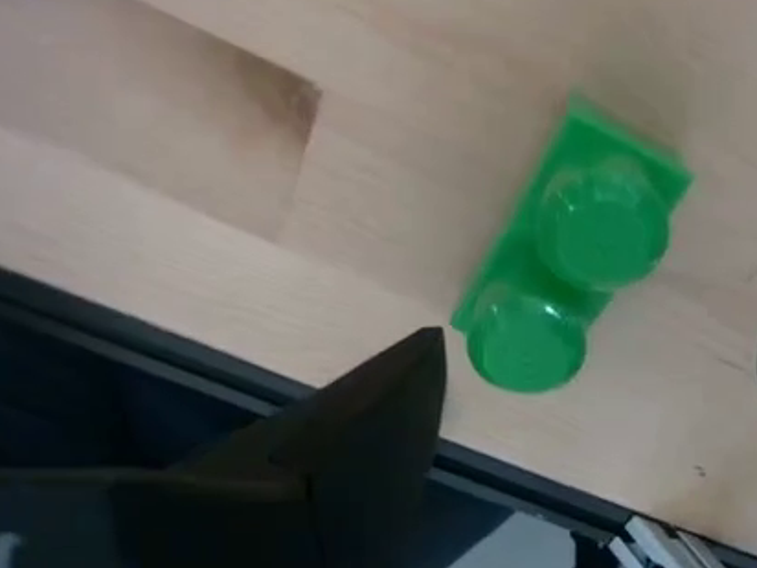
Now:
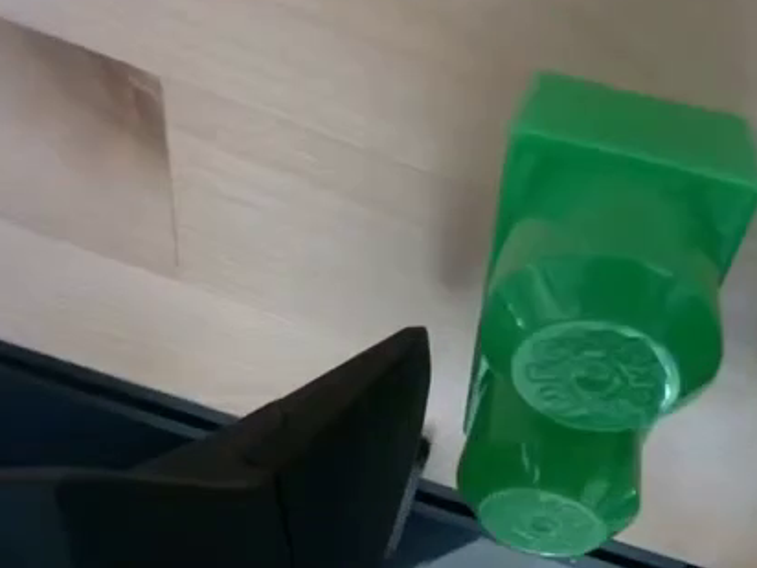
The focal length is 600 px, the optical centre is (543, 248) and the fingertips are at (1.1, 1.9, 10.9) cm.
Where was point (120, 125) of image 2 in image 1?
[280, 121]
